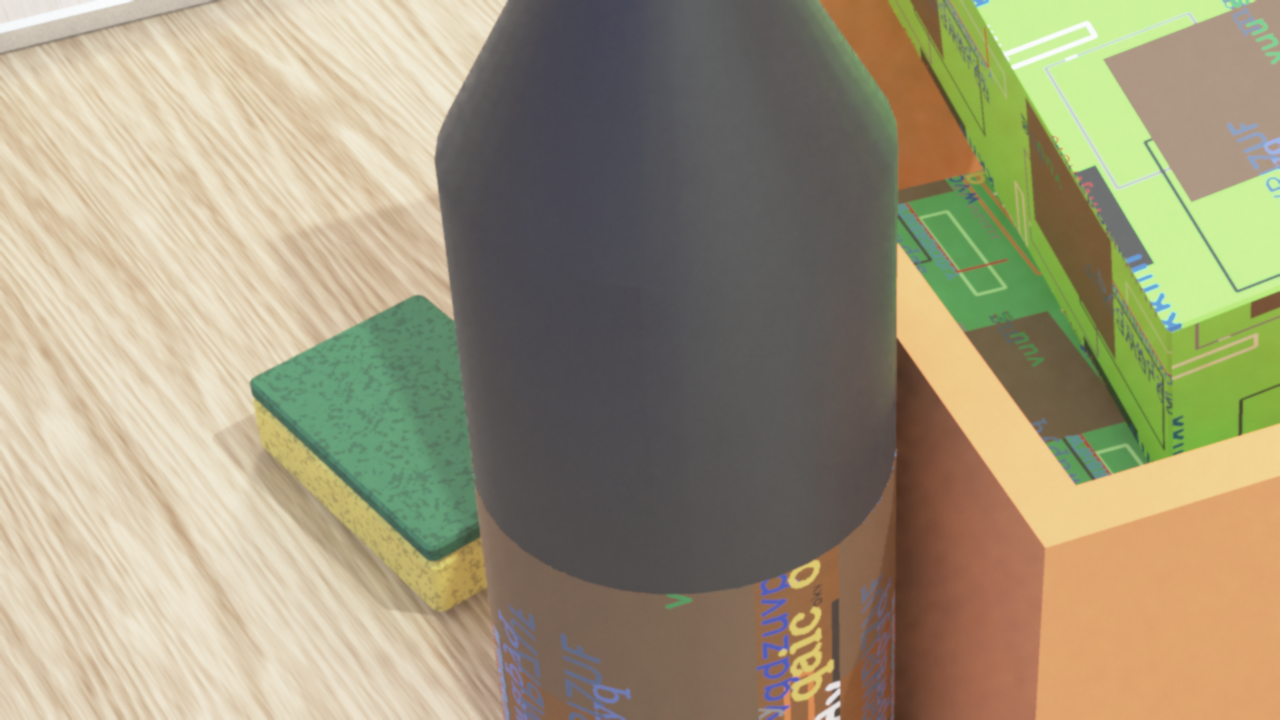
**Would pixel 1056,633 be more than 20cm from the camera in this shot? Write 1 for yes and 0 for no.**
1

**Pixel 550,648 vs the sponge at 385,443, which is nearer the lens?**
Pixel 550,648

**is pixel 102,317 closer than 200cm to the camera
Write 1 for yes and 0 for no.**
1

